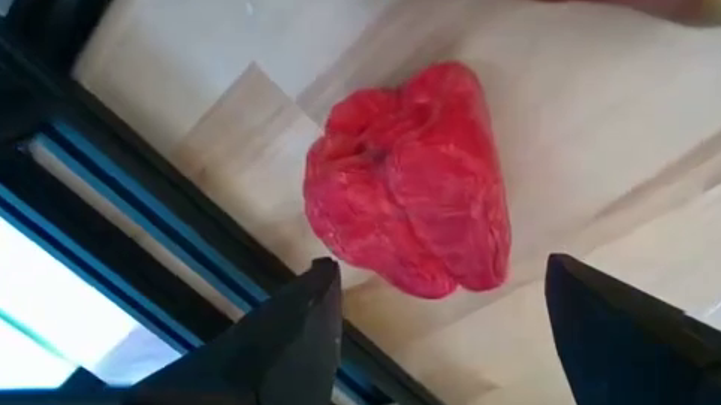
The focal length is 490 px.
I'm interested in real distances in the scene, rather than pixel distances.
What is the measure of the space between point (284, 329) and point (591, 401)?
0.055 meters

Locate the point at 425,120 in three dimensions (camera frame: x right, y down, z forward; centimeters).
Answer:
(1.8, -2.2, 13.2)

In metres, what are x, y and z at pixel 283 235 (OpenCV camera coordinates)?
(-0.034, 0.015, 0.217)

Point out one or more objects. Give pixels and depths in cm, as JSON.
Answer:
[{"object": "red pepper", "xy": [407, 199], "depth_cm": 12.5}]

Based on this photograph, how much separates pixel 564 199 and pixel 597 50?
5.4 cm

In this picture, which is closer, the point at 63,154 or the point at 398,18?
the point at 398,18

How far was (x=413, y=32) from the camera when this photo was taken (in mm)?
160

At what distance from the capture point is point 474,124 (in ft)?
0.422

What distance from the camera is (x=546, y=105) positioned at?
15.9 centimetres

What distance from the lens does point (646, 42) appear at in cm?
14.1

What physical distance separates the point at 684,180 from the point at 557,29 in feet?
0.220

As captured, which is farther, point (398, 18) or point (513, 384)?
point (513, 384)

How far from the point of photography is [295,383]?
7.5cm

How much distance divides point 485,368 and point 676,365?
0.171 metres

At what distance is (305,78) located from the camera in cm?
17.8

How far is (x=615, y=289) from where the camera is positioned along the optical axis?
0.086 meters

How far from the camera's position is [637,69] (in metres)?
0.146

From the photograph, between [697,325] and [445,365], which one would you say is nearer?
[697,325]
